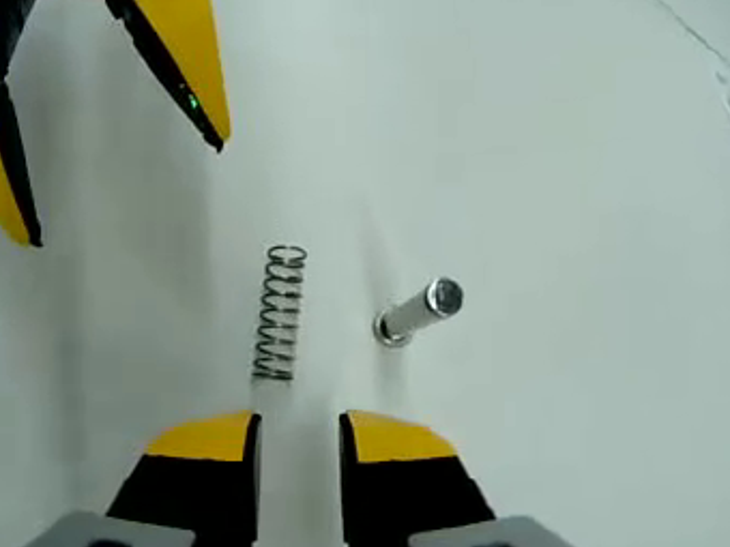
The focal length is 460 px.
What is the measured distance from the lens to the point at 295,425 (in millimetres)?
166

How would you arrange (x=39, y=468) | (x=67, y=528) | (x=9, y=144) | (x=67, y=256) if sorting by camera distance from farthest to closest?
(x=67, y=256) > (x=39, y=468) > (x=9, y=144) > (x=67, y=528)

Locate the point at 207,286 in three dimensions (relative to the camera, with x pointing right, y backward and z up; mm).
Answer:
(-63, -174, -6)

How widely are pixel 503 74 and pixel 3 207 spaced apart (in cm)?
25.5

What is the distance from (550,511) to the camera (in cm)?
17.6

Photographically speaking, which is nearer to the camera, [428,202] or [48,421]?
[48,421]

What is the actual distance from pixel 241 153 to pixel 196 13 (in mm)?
96

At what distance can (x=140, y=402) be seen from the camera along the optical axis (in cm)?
15.5

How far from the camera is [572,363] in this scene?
0.198 metres

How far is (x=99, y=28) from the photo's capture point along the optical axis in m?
0.197

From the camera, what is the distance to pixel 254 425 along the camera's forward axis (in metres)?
0.108

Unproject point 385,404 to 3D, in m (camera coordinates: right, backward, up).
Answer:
(0.009, -0.176, -0.052)

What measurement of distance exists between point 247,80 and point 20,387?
0.592ft

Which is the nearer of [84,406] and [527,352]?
[84,406]

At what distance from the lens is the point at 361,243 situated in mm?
193

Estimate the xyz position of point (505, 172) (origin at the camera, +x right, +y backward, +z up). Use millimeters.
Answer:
(73, -220, 49)

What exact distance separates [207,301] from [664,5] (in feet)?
1.660

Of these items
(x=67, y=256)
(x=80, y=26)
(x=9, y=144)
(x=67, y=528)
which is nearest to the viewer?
(x=67, y=528)

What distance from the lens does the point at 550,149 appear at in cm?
23.2

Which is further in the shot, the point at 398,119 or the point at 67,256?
the point at 398,119

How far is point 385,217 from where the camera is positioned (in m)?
0.199

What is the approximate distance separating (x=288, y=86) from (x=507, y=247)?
0.435 feet

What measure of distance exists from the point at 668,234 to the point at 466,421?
17.5 cm
